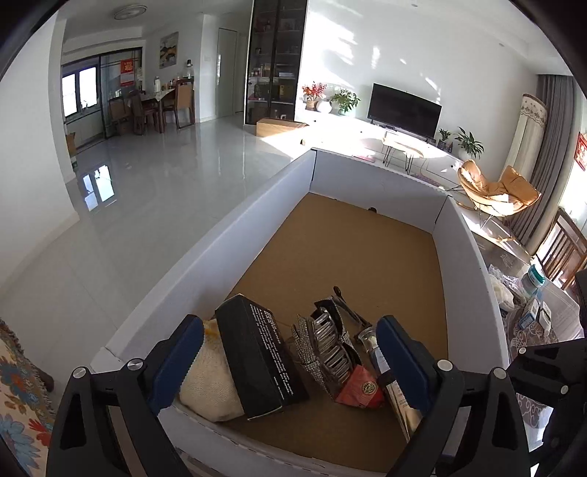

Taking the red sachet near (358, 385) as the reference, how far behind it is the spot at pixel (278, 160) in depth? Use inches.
79.6 inches

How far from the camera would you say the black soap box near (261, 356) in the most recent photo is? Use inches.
5.4 inches

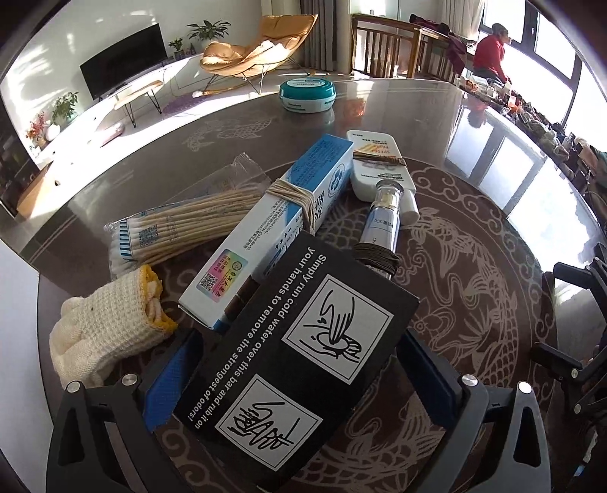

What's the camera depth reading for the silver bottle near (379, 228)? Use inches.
5.3 inches

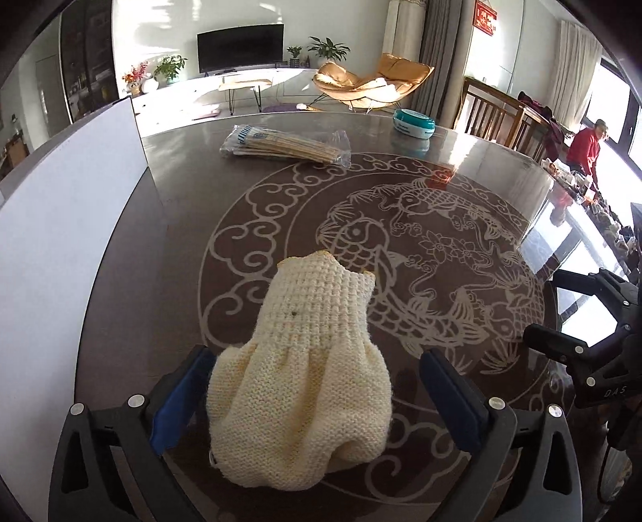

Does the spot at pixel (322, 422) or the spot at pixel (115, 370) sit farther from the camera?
the spot at pixel (115, 370)

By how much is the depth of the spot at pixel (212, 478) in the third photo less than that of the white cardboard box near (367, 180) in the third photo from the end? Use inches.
12.0 inches

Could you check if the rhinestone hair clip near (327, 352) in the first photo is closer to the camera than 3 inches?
no

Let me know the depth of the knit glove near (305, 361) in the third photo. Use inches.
3.2 inches

